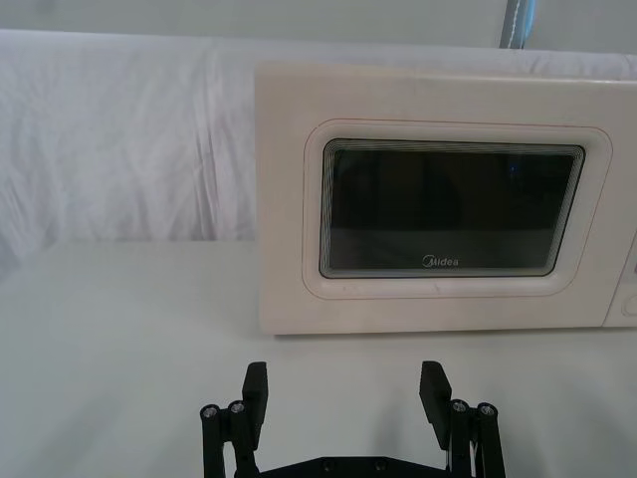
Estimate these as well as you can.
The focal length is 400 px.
Please give distance of the door near [448, 203] from point [306, 71]. [millimeters]
About 163 mm
Please give distance of point [60, 116] from point [241, 365]. [millimeters]
About 514 mm
Please give distance of point [221, 232] from point [367, 41]. [millimeters]
About 522 mm
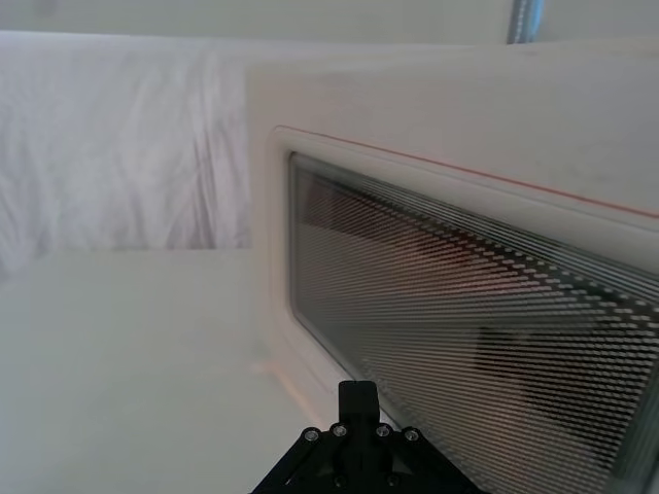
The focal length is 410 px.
Please give distance of point [5, 265] from point [224, 124]. [millimeters]
About 435 mm
Please give distance of point [212, 61] from point [18, 130]. [millimeters]
About 307 mm
Please give distance of point [168, 466] from point [519, 40]. [millimeters]
About 985 mm
